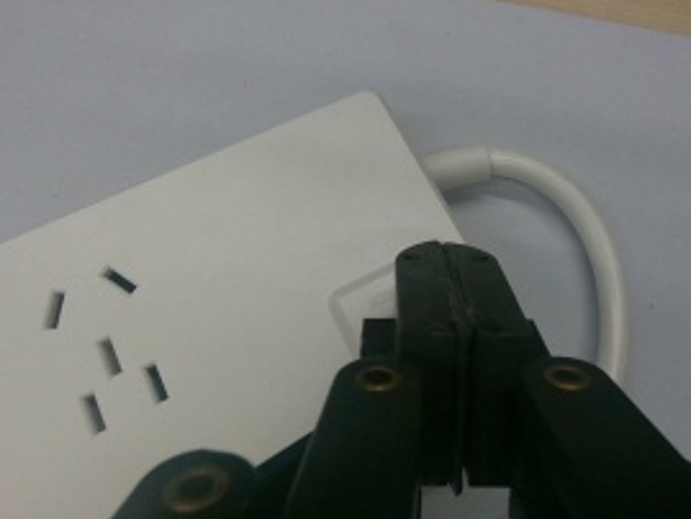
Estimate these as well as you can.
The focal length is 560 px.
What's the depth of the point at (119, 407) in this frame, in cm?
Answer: 11.2 centimeters
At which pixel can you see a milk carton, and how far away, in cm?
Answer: I can't see the milk carton here.
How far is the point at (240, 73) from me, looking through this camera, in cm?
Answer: 16.5 centimeters
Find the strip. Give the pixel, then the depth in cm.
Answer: (145, 360), 11.5 centimeters
